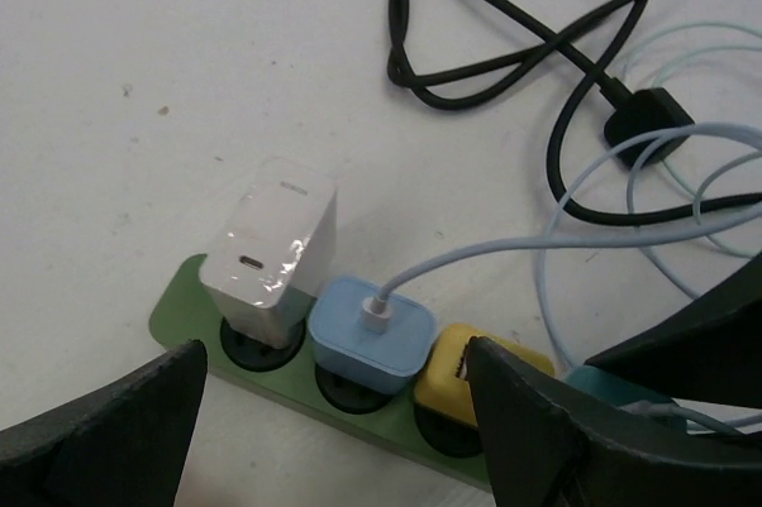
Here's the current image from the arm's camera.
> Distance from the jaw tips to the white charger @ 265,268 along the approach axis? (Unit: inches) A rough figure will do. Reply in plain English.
The fingertips would draw even with the white charger @ 265,268 after a forward move of 1 inch.
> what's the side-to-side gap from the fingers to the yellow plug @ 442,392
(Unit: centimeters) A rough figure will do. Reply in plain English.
The horizontal offset in the image from the tool tip to the yellow plug @ 442,392 is 3 centimeters to the right.
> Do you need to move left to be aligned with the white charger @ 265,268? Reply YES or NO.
YES
